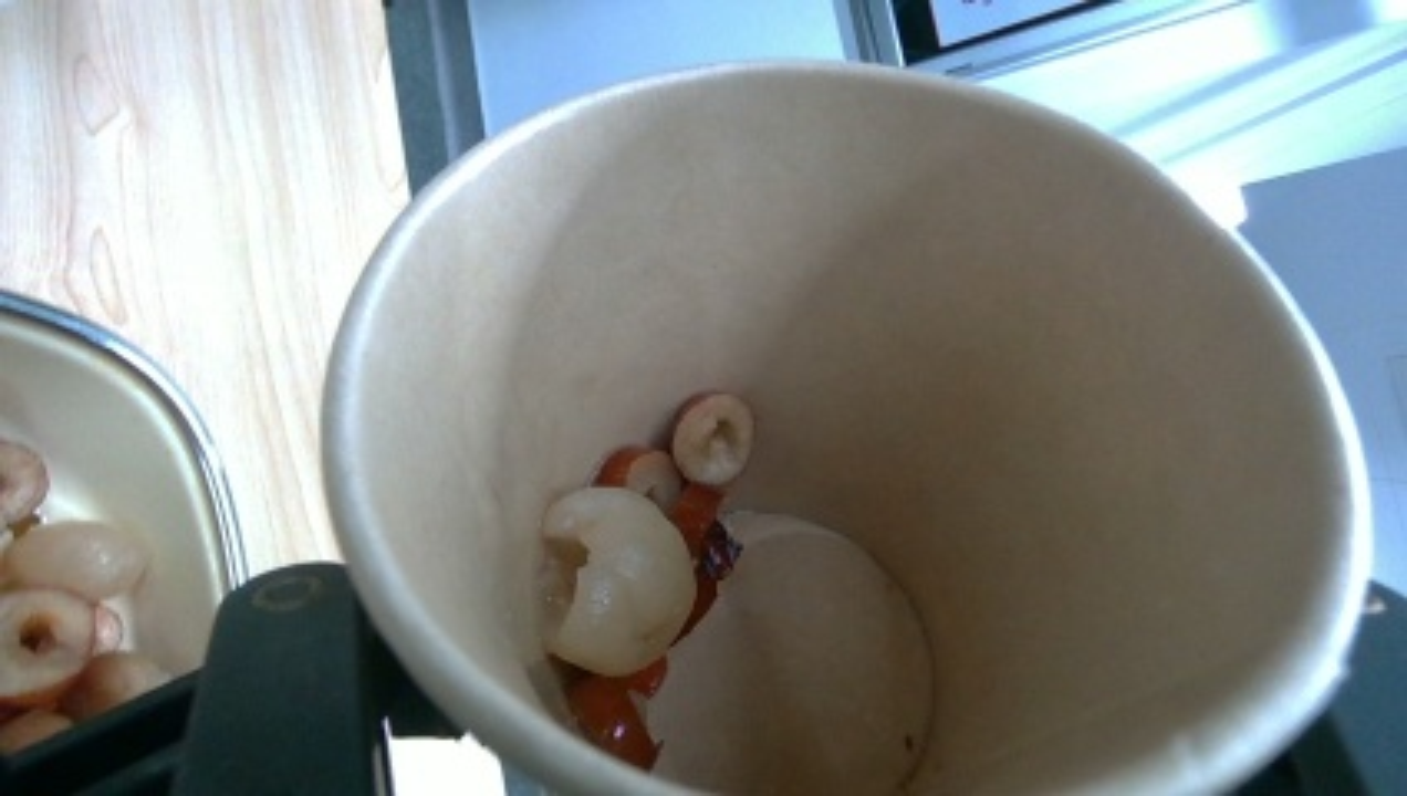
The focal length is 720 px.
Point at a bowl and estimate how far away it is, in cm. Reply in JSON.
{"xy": [94, 406], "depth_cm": 14.2}
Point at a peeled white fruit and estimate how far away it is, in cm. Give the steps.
Location: (81, 555)
Edges: (70, 588), (83, 523)
Apparent size = sqrt((83 - 70)^2 + (588 - 523)^2) = 66 px
Real size ≈ 1.2 cm
Distance from the camera = focal length * real size / apparent size = 720 * 1.2 / 66 = 13.1 cm
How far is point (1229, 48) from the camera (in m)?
1.219
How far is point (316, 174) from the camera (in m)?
0.383
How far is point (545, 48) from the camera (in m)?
1.631
